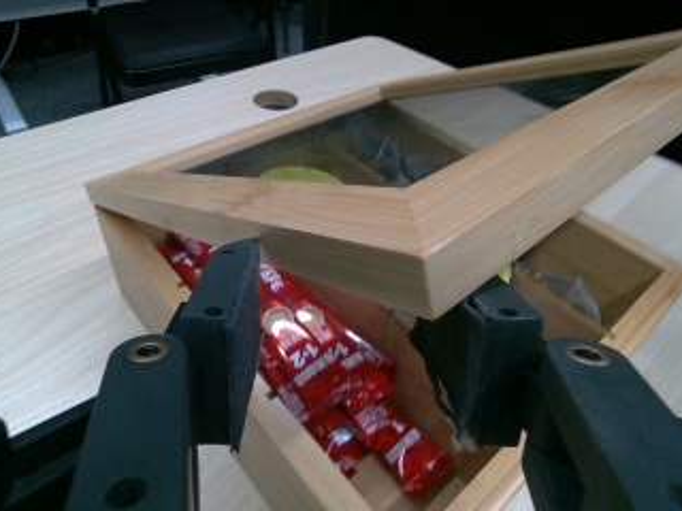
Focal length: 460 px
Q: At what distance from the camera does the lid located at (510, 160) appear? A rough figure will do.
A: approximately 0.10 metres
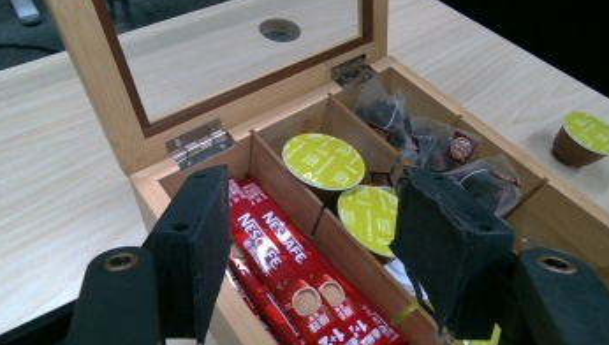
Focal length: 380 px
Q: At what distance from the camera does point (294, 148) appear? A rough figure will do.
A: approximately 0.24 metres
